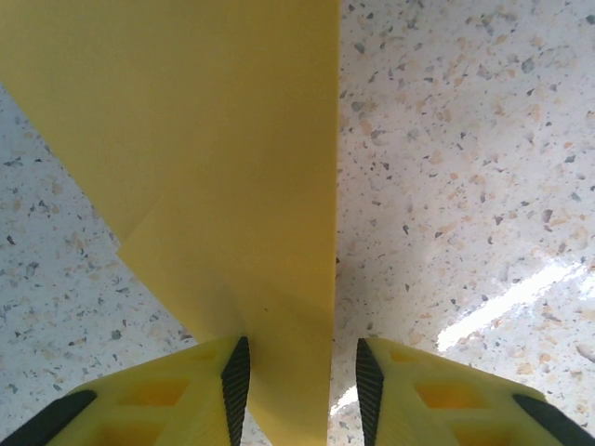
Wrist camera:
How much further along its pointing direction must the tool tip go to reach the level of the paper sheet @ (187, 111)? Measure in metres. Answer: 0.041
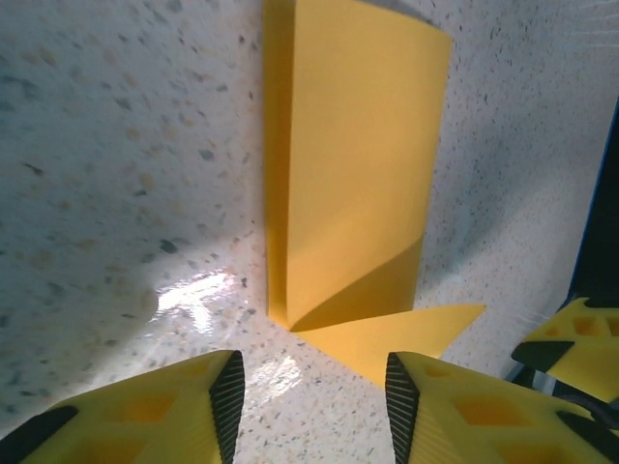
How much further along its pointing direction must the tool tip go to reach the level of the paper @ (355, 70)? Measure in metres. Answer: 0.070
